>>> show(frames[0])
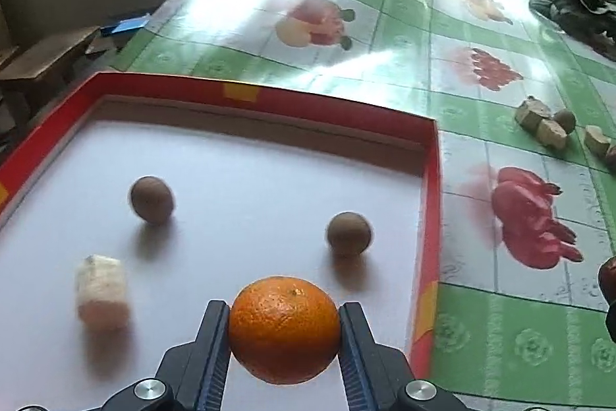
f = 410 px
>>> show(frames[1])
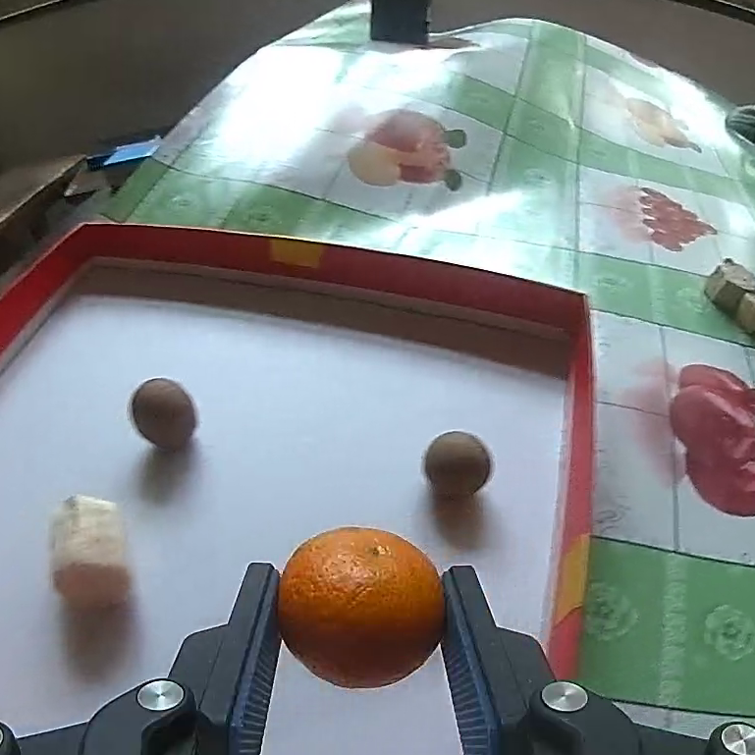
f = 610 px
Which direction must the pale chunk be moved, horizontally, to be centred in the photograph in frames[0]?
right
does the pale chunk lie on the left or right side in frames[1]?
left
